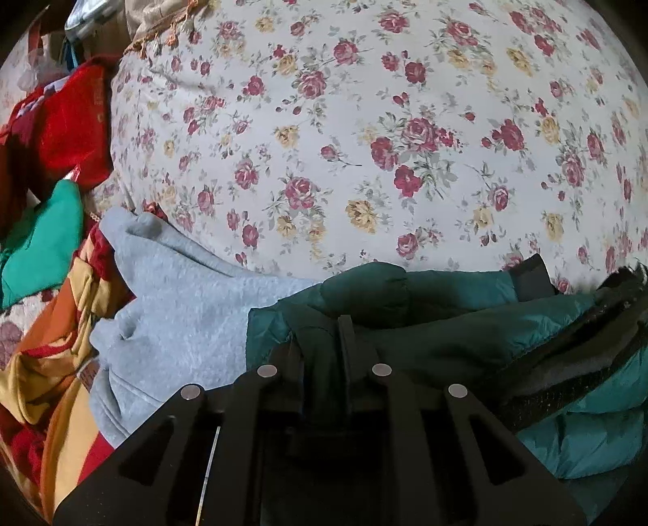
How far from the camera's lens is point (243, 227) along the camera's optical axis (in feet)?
0.770

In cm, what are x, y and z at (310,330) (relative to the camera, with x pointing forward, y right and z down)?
(10.7, -0.5, 2.9)

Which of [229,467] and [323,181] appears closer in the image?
[229,467]

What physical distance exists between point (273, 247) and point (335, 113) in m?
0.136

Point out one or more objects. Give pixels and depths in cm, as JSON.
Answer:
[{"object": "grey fleece garment", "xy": [174, 323], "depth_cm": 19.2}, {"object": "dark teal puffer jacket", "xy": [465, 323], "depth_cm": 10.9}, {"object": "floral sheet", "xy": [344, 141], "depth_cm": 19.4}]

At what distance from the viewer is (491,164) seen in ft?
0.494

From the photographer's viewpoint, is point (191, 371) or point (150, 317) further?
point (150, 317)

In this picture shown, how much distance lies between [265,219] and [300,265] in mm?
54

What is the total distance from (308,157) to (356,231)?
8.0 cm

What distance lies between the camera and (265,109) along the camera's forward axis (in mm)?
220

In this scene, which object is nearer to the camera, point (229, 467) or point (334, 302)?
point (229, 467)

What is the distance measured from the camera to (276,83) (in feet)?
0.681

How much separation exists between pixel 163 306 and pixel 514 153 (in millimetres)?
335

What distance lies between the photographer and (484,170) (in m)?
0.154

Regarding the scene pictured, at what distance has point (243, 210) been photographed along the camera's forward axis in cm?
23.2

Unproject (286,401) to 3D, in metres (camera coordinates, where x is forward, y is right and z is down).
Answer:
(0.068, -0.011, 0.042)

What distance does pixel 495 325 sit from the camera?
10.3cm

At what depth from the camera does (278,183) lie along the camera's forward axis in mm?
217
